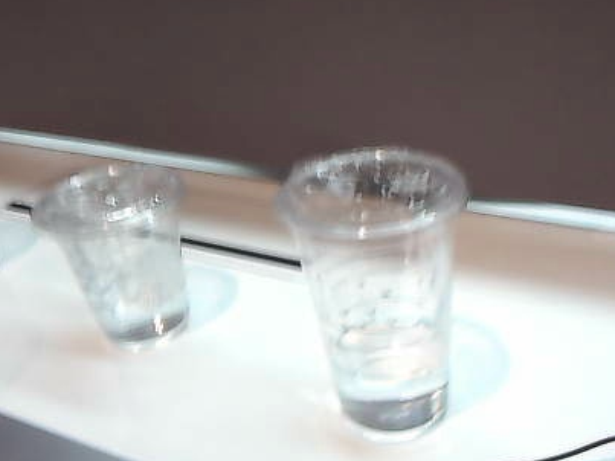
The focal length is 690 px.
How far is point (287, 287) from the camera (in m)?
0.542
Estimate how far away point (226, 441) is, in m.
0.401
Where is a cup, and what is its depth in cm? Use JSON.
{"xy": [368, 214], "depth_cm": 32.9}
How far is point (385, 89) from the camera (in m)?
0.604
